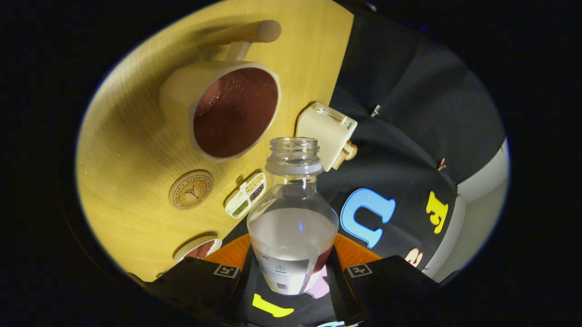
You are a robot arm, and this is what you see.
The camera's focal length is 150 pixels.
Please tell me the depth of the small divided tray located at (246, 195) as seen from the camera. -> The small divided tray located at (246, 195) sits about 36.5 cm away.
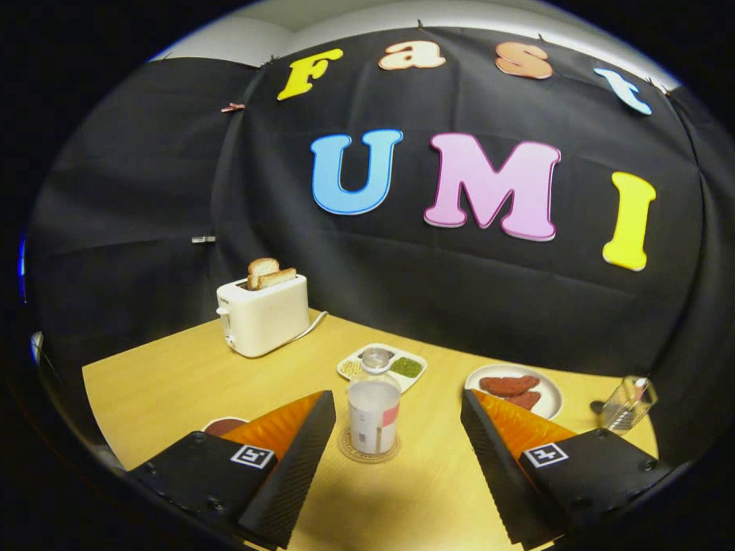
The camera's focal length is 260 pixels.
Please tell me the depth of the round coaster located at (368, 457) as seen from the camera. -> The round coaster located at (368, 457) sits about 26.3 cm away.
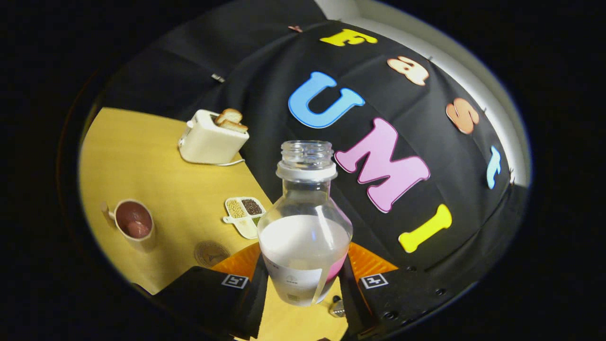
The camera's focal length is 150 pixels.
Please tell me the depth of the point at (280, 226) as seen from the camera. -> The point at (280, 226) sits about 8.8 cm away.
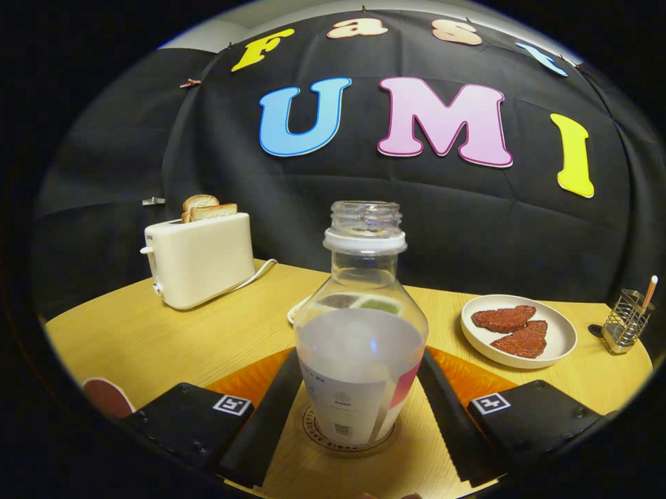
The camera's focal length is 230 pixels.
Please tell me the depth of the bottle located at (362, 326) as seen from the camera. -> The bottle located at (362, 326) sits about 8.4 cm away.
